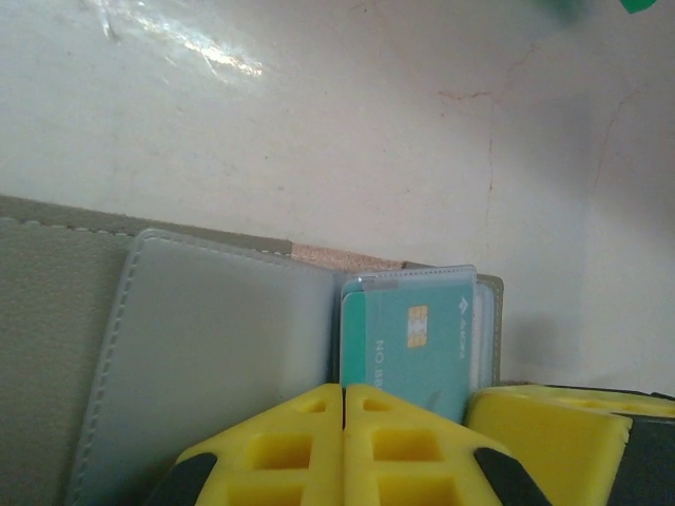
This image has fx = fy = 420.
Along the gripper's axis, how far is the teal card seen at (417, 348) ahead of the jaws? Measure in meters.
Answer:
0.02
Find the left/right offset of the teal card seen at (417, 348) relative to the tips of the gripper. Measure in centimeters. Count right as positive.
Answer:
+2
